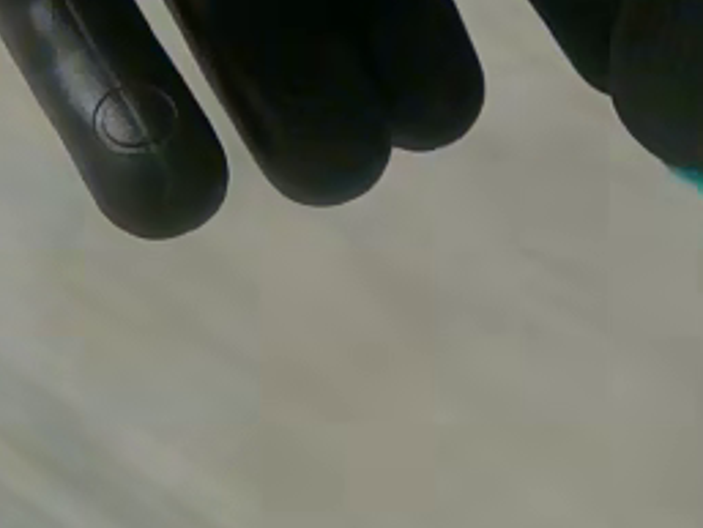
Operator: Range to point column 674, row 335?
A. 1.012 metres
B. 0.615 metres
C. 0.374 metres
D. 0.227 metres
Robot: B
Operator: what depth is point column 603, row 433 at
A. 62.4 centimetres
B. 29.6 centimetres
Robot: A
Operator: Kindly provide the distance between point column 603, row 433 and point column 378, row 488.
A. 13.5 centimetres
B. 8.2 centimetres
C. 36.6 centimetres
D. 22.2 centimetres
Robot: A
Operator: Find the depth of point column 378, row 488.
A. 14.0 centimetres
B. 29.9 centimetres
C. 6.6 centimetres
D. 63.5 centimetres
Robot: D
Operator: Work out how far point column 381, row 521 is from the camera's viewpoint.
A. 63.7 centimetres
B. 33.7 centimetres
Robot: A
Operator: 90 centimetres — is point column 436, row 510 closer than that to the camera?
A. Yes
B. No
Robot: A
